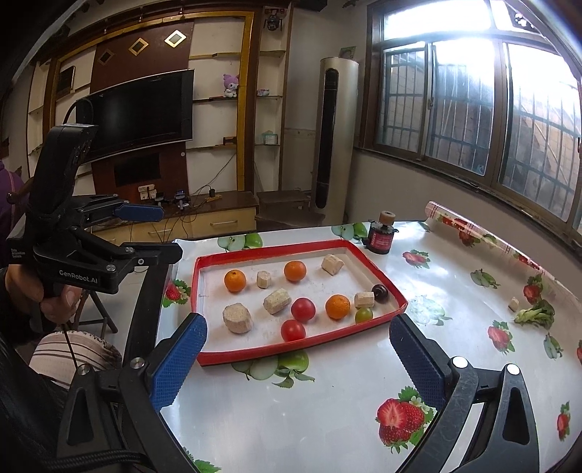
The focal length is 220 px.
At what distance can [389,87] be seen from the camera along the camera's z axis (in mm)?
1644

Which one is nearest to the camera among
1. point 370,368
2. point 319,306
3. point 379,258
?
point 370,368

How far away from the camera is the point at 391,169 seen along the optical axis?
167.4 centimetres

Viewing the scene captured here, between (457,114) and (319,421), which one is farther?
(457,114)

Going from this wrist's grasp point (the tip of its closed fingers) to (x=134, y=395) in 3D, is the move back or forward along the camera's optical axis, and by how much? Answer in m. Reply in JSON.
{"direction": "back", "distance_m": 0.084}

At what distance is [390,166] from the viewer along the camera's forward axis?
66.38 inches

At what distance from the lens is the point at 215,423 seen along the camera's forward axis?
0.541 ft

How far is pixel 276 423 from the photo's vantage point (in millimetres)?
174

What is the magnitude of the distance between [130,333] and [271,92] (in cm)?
216.5

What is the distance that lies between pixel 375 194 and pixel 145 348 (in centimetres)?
203.5

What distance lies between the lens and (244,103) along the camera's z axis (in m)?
1.666

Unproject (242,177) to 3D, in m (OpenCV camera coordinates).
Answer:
(-0.527, -0.709, 2.059)

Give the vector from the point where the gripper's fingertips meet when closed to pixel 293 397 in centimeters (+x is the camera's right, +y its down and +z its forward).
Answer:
(-0.5, 12.0, 7.4)

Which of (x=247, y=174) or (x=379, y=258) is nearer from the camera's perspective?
(x=379, y=258)

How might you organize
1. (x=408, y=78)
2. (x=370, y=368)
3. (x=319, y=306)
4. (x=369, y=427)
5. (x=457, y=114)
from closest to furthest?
(x=369, y=427) → (x=370, y=368) → (x=319, y=306) → (x=457, y=114) → (x=408, y=78)

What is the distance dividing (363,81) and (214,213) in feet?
6.187

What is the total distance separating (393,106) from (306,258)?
2114mm

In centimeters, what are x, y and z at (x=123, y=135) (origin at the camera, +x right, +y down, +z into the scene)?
(-154.2, -102.4, 133.5)

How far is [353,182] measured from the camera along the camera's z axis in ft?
7.176

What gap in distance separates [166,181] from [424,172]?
2208 mm

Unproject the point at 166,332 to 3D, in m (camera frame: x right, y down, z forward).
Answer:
(-0.167, 0.105, 0.237)

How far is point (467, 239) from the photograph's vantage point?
508 millimetres

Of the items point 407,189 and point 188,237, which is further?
point 188,237

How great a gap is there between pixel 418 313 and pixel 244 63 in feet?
7.234

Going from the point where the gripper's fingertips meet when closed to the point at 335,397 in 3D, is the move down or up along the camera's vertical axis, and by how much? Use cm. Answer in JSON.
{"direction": "down", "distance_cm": 12.3}

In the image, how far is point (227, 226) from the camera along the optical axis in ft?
6.064

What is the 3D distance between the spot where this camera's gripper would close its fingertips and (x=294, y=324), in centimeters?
14.3
